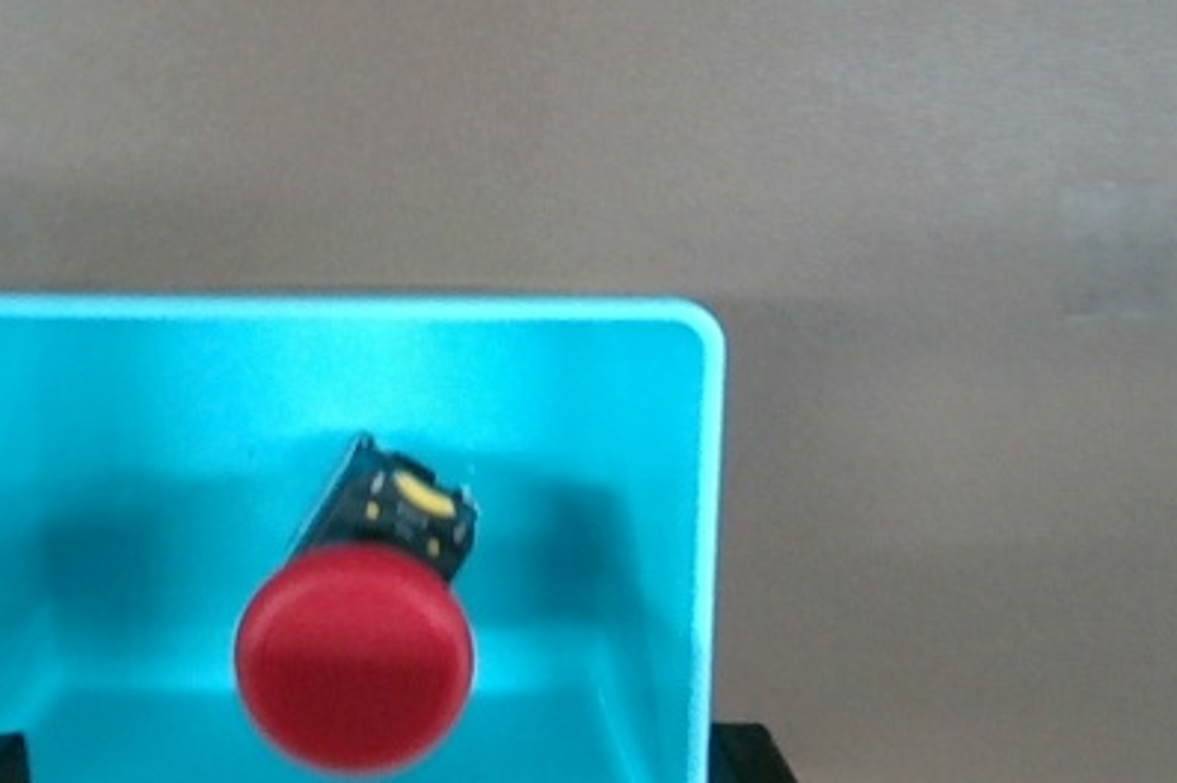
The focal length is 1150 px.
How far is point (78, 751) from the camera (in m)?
0.240
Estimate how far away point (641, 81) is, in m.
0.250
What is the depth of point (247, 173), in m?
0.251
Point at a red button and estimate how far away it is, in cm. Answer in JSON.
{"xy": [357, 636], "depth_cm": 18.5}
